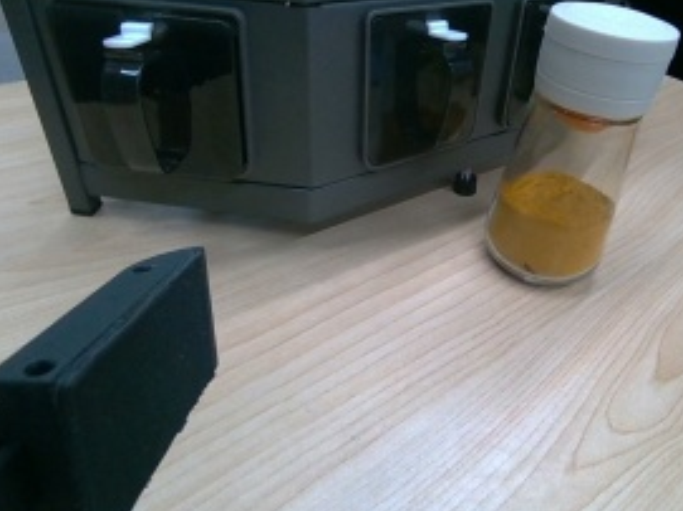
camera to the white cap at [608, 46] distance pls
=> roughly 22.1 cm
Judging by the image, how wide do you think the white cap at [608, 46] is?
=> roughly 5.2 cm
